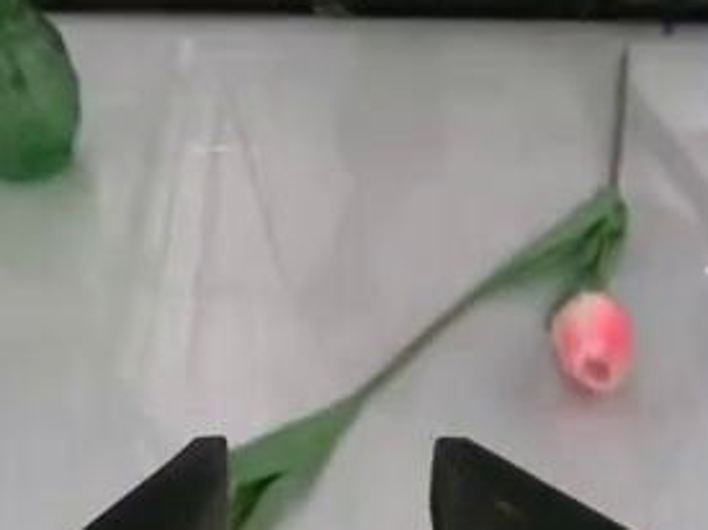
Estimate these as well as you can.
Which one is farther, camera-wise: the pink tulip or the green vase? Probably the green vase.
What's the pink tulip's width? Roughly 3.1 centimetres.
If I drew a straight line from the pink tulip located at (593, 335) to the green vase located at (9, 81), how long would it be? Looks like 31.3 centimetres.
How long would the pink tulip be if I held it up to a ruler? Around 4.5 centimetres, longest side.
